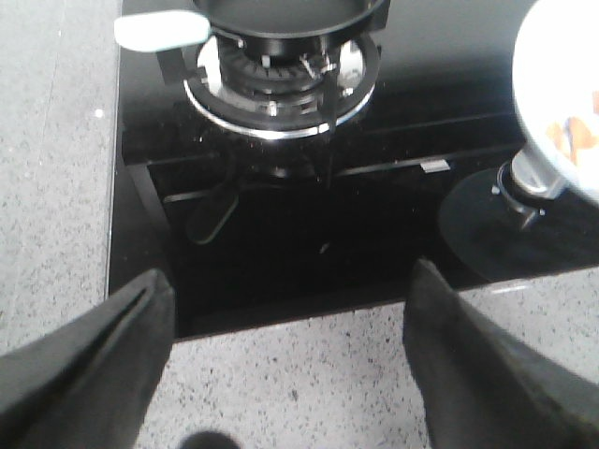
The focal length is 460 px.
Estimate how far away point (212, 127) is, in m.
0.390
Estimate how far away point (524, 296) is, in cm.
30.3
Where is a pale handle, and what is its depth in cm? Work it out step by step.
Location: (160, 31)
Edges: (114, 37), (210, 25)
Size in the image = √((210 - 114)² + (37 - 25)²) = 97 px
Actual size ≈ 6.7 cm
Distance = focal length · actual size / size in the image = 460 · 6.7 / 97 = 31.8 cm
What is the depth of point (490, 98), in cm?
41.1
